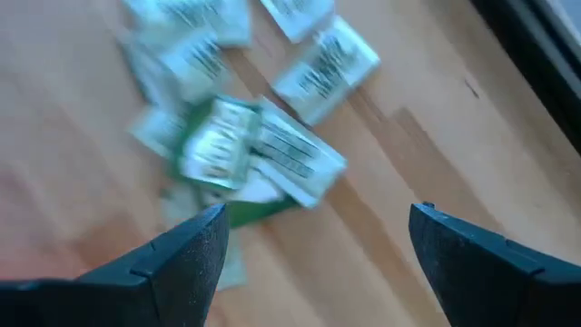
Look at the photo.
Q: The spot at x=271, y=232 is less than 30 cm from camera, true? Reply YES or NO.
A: YES
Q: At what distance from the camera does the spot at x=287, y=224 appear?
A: Roughly 17.0 cm
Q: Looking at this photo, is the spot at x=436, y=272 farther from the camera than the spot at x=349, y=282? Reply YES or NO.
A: NO
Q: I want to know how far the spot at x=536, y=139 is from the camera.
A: Roughly 17.6 cm
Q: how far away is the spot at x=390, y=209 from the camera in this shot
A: Roughly 17.2 cm
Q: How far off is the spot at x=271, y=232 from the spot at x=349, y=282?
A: Roughly 5.4 cm
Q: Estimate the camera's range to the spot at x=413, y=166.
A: Roughly 17.4 cm
